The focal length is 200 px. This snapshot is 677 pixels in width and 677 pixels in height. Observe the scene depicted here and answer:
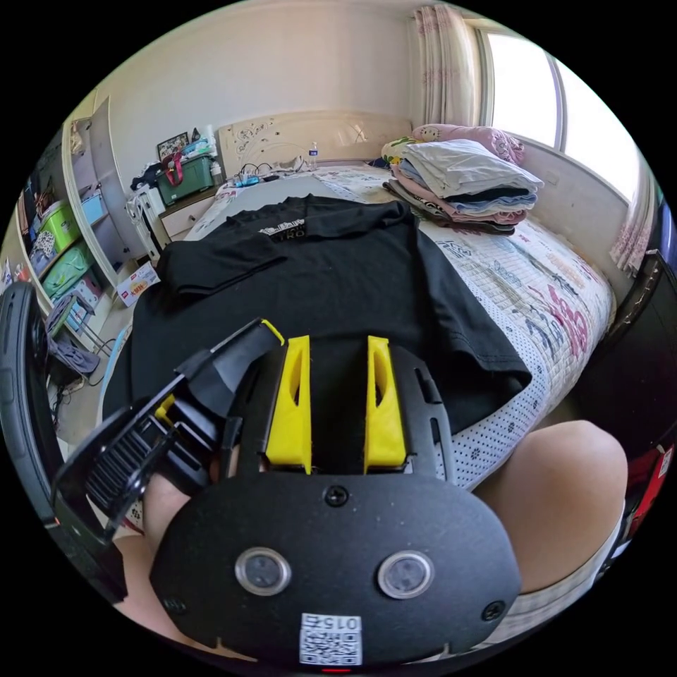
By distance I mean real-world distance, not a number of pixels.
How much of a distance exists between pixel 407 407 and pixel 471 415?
0.337ft

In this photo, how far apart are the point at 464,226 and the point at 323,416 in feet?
1.82

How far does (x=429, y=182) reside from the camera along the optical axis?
408 millimetres

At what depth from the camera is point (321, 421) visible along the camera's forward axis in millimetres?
145

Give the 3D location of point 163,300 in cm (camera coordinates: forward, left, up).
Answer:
(24.8, 29.3, 7.3)

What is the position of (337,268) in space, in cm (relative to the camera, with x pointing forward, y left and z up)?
(26.4, 0.5, 10.6)

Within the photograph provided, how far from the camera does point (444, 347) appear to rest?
0.15 metres

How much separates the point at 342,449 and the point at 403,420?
8.1cm

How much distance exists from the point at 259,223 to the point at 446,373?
50.3 centimetres

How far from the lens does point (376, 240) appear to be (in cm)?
31.5

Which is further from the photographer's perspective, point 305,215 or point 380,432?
point 305,215

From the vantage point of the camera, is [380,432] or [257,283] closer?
[380,432]

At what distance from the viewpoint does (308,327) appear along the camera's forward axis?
0.20 m

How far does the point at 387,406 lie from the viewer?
76 mm

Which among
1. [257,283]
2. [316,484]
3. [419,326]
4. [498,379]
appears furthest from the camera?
[257,283]

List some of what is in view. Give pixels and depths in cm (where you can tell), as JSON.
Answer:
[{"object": "patterned quilt", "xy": [543, 289]}, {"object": "shirt", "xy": [338, 275], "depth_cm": 25.4}]

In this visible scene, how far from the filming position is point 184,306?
239 millimetres

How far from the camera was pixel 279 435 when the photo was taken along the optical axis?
6.5cm
